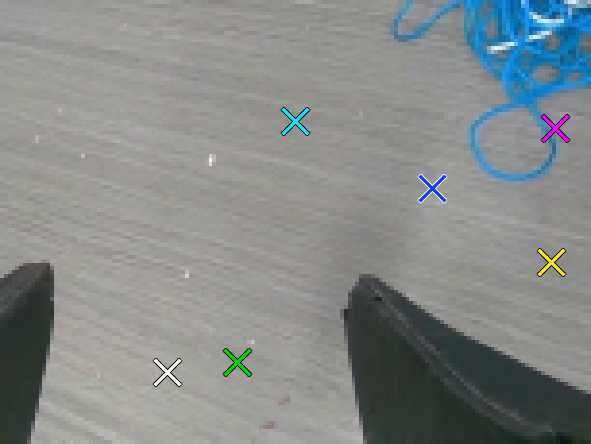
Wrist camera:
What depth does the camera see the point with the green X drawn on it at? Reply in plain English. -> Looks like 353 millimeters.
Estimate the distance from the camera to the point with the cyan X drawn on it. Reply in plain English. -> Its depth is about 353 millimeters.
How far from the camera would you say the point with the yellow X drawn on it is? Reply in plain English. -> It's 319 millimeters away.
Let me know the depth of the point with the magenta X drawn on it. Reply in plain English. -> Close to 322 millimeters.
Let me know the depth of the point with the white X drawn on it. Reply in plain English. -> Looks like 363 millimeters.
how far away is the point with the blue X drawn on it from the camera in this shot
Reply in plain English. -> Its depth is about 334 millimeters.
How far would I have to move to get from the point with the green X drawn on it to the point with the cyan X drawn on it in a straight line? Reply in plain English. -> Around 126 millimeters, point to point.
